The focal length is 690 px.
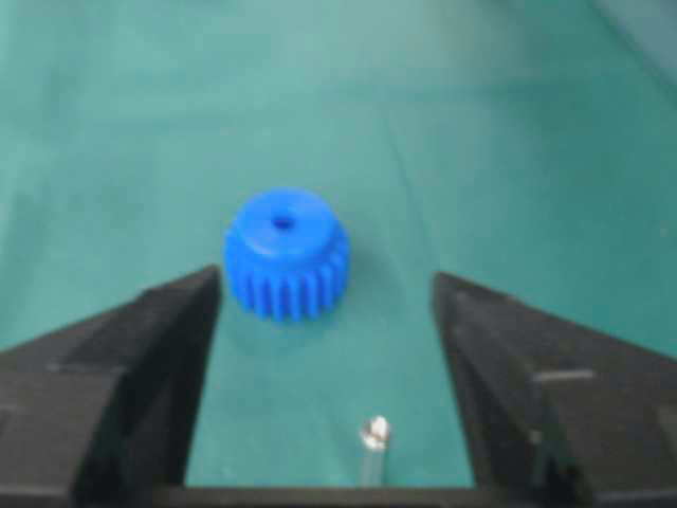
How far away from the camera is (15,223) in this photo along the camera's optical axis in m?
0.405

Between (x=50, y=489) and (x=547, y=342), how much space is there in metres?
0.073

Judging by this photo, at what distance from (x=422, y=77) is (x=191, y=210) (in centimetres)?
21.3

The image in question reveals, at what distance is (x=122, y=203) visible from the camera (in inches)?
16.48

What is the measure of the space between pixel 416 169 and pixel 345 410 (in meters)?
0.183

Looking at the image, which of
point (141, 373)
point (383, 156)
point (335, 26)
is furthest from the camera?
point (335, 26)

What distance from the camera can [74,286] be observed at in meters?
0.372

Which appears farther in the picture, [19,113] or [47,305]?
[19,113]

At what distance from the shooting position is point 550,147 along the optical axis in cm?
46.1

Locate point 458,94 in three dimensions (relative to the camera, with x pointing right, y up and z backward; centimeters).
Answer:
(9.1, 12.4, -50.3)

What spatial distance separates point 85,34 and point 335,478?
1.395 ft

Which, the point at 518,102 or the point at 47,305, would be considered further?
the point at 518,102

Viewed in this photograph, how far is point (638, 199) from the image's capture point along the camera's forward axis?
1.398 ft

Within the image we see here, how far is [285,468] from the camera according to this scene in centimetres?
30.4

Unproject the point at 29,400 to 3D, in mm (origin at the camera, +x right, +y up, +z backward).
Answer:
(-39, -17, -87)

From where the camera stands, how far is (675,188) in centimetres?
43.4

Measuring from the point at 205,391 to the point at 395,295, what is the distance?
0.112 m

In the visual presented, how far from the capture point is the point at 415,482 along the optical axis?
0.300 metres

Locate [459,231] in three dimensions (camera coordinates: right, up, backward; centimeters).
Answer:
(7.4, 1.9, -40.5)

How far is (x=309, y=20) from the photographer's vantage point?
0.570 metres

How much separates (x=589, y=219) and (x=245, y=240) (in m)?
0.212

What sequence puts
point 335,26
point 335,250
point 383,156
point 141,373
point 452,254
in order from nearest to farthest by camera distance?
point 141,373 → point 335,250 → point 452,254 → point 383,156 → point 335,26

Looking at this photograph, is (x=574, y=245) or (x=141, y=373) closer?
(x=141, y=373)
